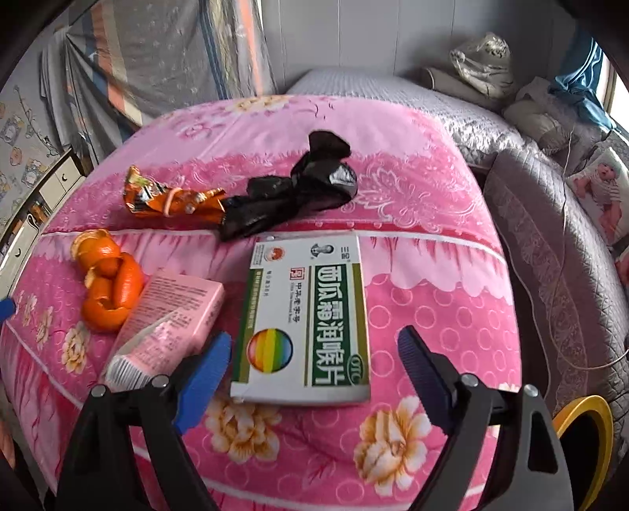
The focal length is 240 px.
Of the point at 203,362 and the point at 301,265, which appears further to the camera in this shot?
the point at 301,265

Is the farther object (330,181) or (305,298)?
(330,181)

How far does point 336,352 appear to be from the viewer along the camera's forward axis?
0.101m

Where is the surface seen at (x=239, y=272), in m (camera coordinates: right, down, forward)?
(-0.052, 0.003, 0.164)

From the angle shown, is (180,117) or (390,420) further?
(180,117)

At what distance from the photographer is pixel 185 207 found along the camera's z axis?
0.175m

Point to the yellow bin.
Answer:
[586, 440]

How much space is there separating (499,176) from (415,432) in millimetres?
1012

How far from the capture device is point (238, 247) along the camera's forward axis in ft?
0.582

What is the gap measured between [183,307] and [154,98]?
1.628 metres

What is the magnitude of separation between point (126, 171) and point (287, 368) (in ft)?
1.286

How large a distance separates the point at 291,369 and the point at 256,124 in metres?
0.349

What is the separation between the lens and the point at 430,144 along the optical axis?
0.843ft

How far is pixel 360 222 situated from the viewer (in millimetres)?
181

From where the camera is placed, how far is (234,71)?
0.911m

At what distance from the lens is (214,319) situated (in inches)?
5.21

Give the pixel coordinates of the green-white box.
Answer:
[305,318]

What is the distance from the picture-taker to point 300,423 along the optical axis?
0.341 feet

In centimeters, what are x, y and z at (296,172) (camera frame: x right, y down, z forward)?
(-1.4, -7.7, 18.7)
